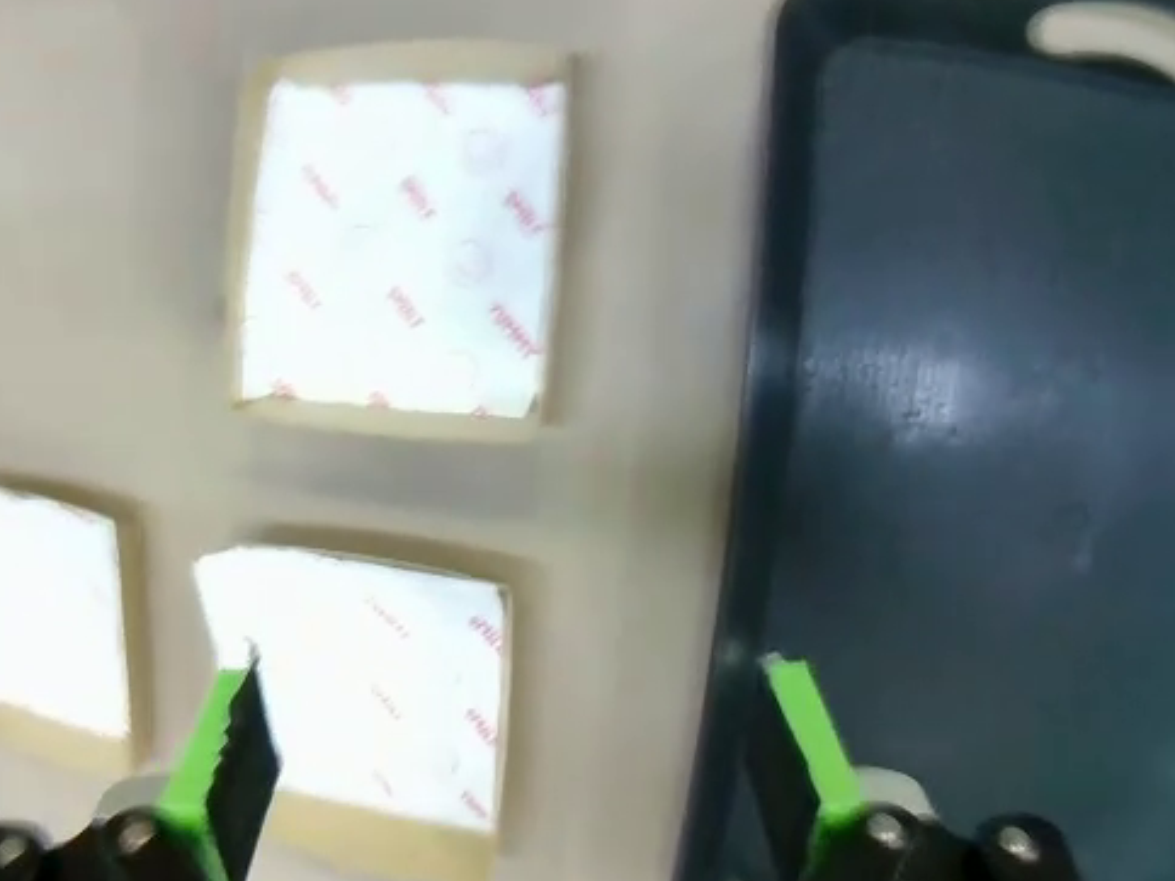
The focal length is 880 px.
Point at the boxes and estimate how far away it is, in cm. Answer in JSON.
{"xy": [399, 241], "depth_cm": 34.7}
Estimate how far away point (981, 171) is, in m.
0.28
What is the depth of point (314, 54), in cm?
34.7
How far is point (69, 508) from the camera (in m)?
0.40
